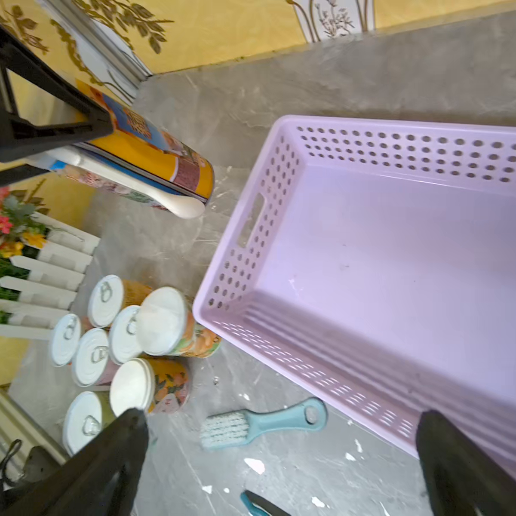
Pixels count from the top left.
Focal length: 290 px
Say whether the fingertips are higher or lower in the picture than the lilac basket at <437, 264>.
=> In the picture, the fingertips appear lower than the lilac basket at <437, 264>.
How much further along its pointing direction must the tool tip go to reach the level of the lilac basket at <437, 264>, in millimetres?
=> 214 millimetres in the pointing direction.
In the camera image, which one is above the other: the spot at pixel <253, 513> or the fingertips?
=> The fingertips appear above the spot at pixel <253, 513> in the camera image.
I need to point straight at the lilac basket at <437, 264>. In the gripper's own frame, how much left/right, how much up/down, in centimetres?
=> It's 17.2 centimetres right and 5.5 centimetres down in the gripper's frame.
